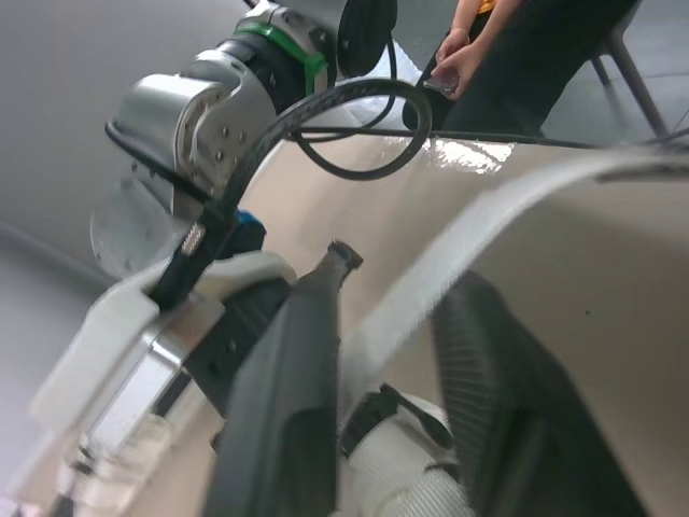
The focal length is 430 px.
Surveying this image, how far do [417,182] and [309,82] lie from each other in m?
0.11

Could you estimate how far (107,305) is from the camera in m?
0.11

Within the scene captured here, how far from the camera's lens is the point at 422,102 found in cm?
15.9

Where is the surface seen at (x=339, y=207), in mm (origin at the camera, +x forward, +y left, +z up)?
(379, 7, 44)

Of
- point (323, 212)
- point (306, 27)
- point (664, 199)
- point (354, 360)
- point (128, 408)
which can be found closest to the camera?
point (354, 360)

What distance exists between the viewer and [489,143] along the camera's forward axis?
11.03 inches

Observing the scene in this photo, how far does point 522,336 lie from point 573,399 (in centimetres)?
1.1

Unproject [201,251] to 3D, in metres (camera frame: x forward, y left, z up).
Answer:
(0.122, 0.042, 0.001)

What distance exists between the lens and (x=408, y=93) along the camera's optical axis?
149 mm

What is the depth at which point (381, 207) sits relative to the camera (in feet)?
1.08

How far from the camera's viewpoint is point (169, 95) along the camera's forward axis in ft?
0.67

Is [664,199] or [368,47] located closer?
[664,199]

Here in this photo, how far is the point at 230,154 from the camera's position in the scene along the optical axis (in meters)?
0.22

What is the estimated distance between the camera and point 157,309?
0.383 ft

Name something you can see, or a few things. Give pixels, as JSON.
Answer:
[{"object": "white strap", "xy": [450, 254]}]

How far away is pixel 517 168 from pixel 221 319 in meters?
0.19

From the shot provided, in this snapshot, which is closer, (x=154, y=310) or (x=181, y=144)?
(x=154, y=310)

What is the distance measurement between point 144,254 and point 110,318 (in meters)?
0.09
